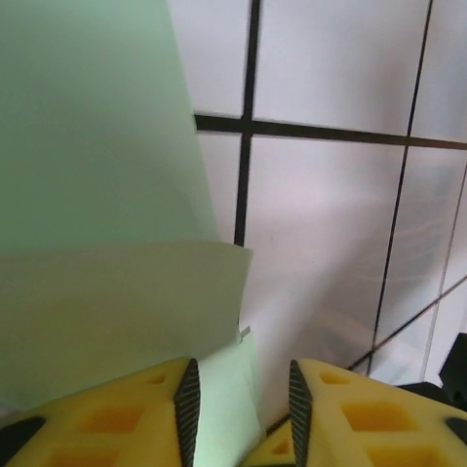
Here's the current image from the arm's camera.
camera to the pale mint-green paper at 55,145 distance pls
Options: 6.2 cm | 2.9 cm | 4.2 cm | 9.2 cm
6.2 cm
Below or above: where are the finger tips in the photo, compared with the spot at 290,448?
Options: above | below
above
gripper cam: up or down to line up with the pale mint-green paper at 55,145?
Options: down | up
up
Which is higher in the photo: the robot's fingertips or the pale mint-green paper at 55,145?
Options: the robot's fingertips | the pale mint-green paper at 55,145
the pale mint-green paper at 55,145
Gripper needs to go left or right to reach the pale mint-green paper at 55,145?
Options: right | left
left
